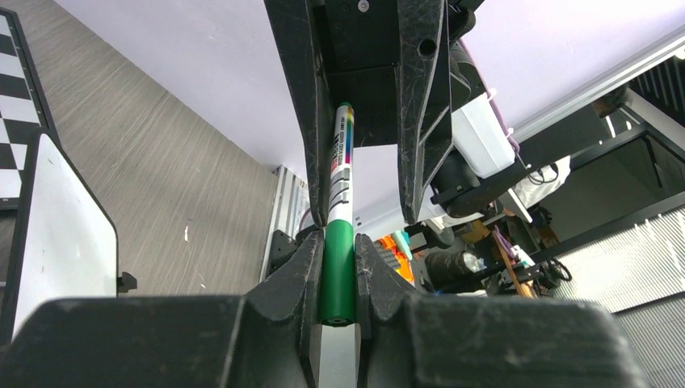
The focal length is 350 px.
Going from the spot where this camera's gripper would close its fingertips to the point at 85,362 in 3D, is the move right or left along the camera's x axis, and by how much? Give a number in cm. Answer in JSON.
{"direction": "left", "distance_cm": 2.0}

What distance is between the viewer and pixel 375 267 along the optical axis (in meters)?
0.099

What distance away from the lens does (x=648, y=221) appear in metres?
3.869

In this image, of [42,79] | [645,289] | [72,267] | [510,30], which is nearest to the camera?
[72,267]

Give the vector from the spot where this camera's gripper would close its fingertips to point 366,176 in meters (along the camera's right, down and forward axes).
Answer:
(0.066, -0.069, 0.766)

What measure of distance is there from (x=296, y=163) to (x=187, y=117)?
11.30 inches

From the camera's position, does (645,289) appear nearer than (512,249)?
No

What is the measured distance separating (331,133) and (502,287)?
13.211ft

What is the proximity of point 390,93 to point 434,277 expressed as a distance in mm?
3550

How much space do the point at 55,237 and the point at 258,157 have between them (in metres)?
0.609

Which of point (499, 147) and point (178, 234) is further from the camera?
point (178, 234)

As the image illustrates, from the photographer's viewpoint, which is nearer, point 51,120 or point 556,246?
point 51,120

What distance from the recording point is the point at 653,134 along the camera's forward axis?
410.5 centimetres

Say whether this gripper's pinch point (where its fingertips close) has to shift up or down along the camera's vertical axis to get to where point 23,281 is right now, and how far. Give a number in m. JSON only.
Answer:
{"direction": "down", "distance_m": 0.037}

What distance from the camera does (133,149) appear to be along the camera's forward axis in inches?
22.10

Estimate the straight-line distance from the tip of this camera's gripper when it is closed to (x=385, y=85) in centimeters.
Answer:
9.7

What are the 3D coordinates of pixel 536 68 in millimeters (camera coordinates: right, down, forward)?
(418, -275, 743)

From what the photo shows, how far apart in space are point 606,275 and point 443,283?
6.405 ft

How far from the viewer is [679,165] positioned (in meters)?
4.053

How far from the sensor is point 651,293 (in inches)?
138.96

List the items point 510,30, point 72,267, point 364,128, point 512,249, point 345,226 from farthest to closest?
point 512,249
point 510,30
point 72,267
point 364,128
point 345,226

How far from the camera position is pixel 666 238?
3.715 metres

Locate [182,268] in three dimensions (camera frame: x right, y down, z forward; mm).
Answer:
(-239, 109, 523)

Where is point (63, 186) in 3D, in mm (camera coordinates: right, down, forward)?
(-244, -9, 302)

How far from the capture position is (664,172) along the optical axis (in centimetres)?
411.8

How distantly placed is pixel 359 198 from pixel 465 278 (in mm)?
2855

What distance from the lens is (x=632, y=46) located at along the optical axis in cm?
72.8
